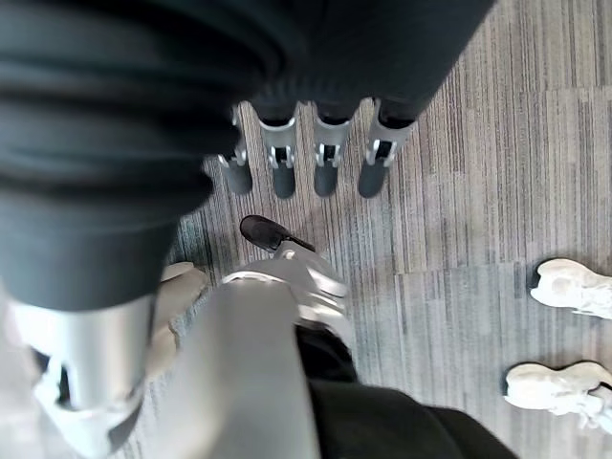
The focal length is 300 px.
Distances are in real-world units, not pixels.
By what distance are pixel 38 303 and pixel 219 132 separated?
0.055 meters

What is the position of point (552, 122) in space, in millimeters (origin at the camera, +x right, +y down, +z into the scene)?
(499, -232, 576)

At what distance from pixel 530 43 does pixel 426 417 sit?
0.758 meters

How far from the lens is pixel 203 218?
646 mm

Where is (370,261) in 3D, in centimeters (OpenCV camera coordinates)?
(16.7, 3.7, 63.8)

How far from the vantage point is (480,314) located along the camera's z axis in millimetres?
642

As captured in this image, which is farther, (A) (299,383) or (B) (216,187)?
(B) (216,187)

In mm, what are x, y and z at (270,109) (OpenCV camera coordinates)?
(-8, -51, 115)

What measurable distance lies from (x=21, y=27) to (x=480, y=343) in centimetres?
79.3

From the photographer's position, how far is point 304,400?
113 mm

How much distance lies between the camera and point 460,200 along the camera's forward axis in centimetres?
60.9

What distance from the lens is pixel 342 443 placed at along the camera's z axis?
0.236 ft

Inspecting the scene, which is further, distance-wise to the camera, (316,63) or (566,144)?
(566,144)

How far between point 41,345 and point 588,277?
805mm

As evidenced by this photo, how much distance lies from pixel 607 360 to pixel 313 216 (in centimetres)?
70.8

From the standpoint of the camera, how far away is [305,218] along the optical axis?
63.3 centimetres

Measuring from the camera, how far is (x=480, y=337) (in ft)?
2.131

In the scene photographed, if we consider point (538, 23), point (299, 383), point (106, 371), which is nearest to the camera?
point (106, 371)

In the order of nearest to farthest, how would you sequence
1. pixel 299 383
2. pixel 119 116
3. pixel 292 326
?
1. pixel 119 116
2. pixel 299 383
3. pixel 292 326

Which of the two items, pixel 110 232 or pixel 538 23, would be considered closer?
pixel 110 232

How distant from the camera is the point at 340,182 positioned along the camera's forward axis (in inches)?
24.31

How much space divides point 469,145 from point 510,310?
0.352 m

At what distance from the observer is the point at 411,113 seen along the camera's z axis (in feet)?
0.368
